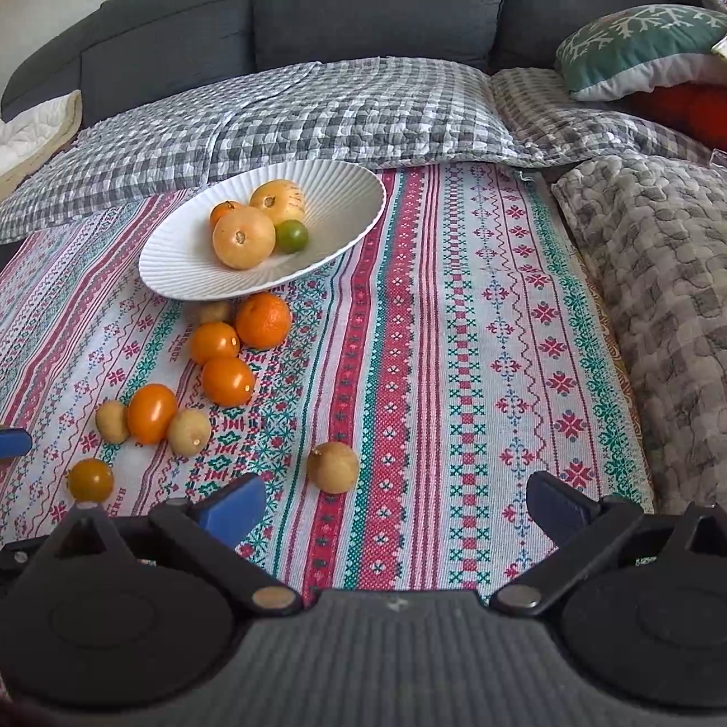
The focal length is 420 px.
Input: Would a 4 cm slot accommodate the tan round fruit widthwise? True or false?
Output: True.
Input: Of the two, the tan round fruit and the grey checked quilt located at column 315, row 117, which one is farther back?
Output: grey checked quilt
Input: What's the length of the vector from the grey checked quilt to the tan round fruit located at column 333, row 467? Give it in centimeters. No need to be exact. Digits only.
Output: 43
